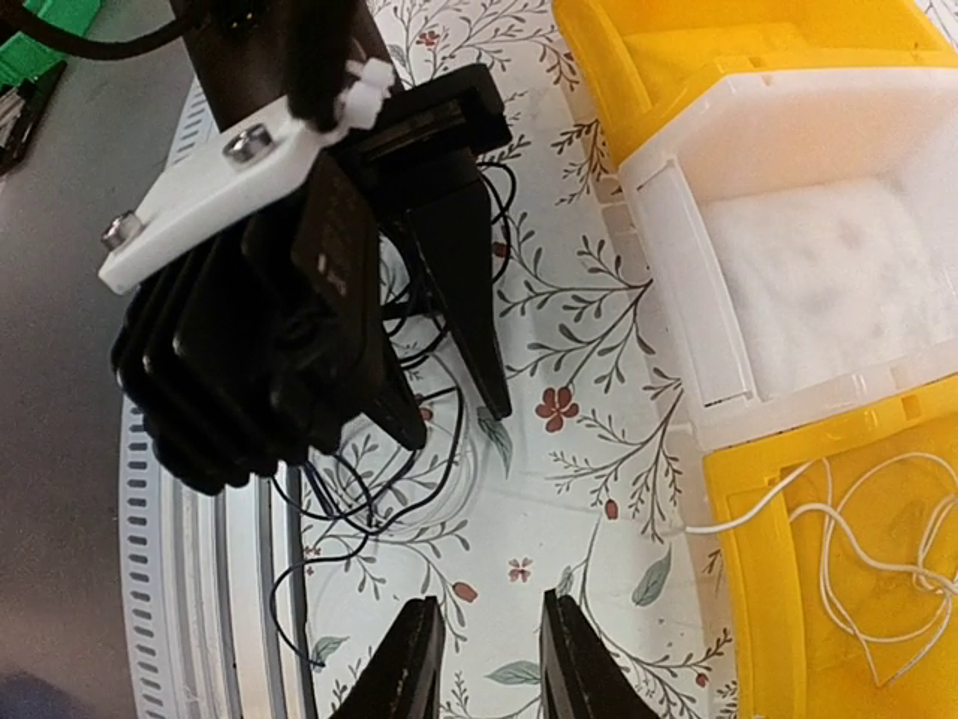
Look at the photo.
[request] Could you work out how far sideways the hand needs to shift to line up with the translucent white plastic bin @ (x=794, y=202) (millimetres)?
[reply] right by 151 mm
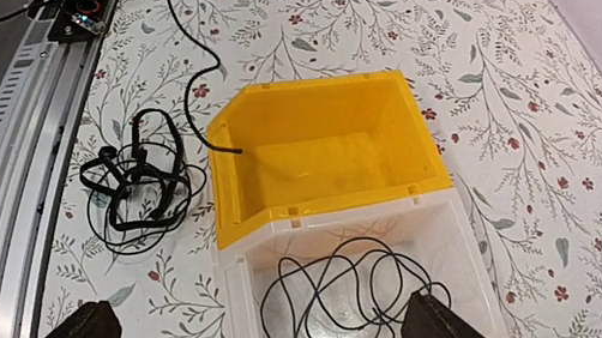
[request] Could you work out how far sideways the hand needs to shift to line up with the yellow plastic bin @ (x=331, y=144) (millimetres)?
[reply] right by 77 mm
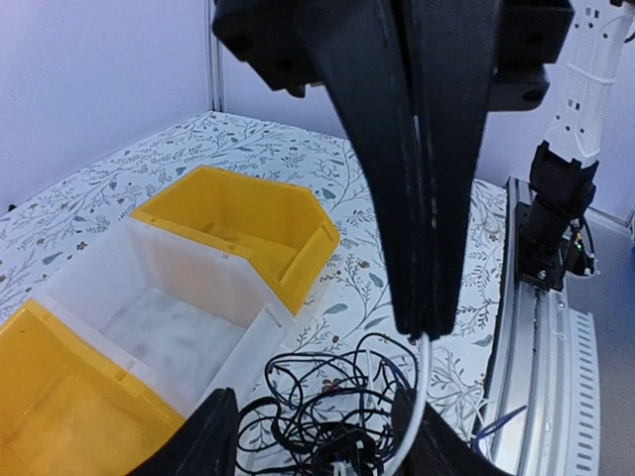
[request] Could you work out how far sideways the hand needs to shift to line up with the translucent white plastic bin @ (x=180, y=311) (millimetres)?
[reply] left by 129 mm
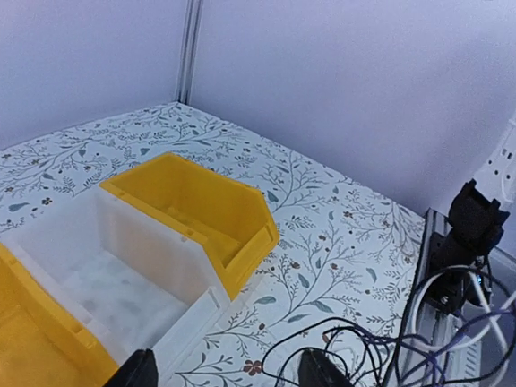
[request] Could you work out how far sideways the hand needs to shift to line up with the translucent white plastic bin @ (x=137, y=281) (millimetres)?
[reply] left by 97 mm
